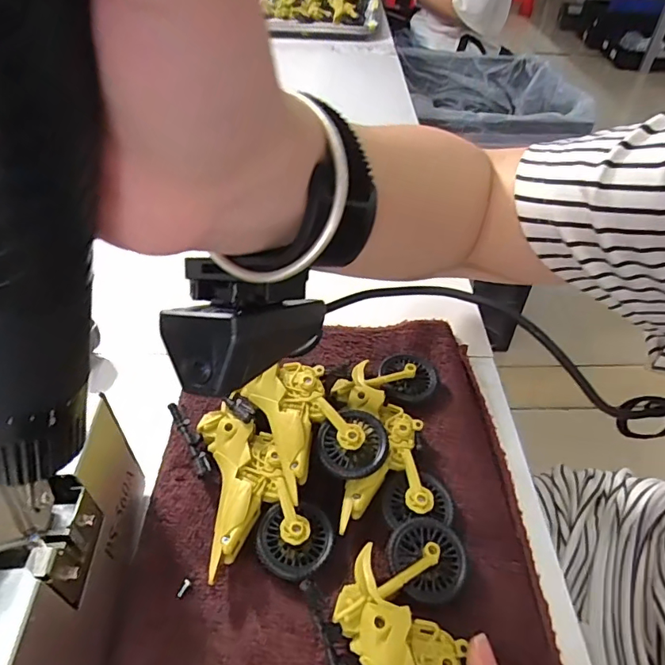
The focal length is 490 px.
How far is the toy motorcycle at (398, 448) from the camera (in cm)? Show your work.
Endpoints: (409, 361), (418, 515)
Real size ≈ 8.9 cm
Size in pixels = √((418 − 409)² + (515 − 361)²) = 154 px
Depth = focal length × real size / size in pixels = 490 × 8.9 / 154 = 28.3 cm
